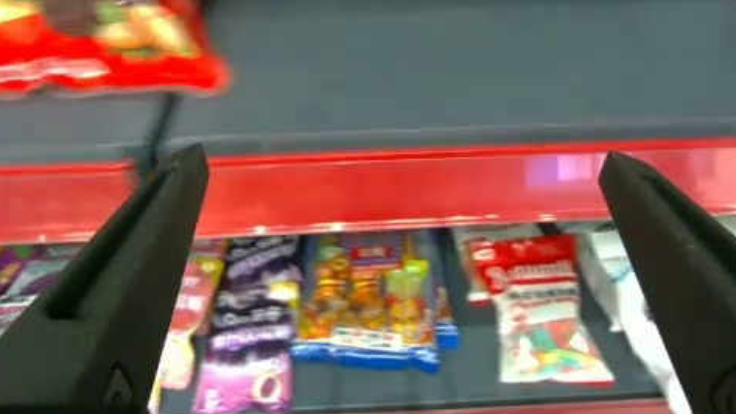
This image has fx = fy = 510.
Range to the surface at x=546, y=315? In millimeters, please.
503mm.
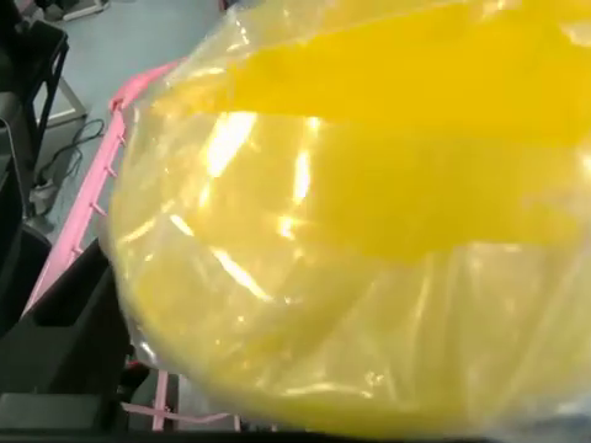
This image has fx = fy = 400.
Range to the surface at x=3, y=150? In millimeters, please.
388mm.
